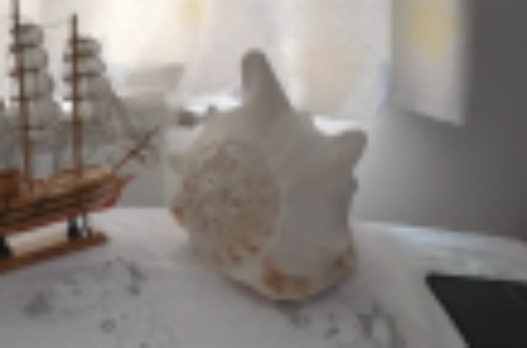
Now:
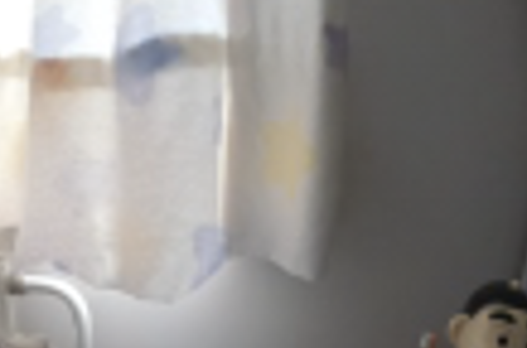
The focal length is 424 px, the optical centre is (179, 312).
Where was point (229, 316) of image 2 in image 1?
[380, 160]
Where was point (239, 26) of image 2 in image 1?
out of view
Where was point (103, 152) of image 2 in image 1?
out of view
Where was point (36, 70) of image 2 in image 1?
out of view
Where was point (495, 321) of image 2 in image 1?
out of view
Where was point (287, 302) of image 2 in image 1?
[428, 150]
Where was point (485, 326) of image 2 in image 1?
out of view
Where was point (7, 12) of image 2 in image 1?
out of view
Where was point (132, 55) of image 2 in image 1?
out of view
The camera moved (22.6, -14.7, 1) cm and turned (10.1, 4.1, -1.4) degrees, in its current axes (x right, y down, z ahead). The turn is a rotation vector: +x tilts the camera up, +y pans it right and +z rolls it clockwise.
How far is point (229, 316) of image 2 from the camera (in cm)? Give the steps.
Same point in image 1: (380, 160)
Lens distortion: too large to triangulate
Depth by eye ~ 70.0 cm
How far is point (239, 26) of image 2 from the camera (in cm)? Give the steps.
Same point in image 1: out of view, so can't triangulate
Depth by eye ~ 49.0 cm
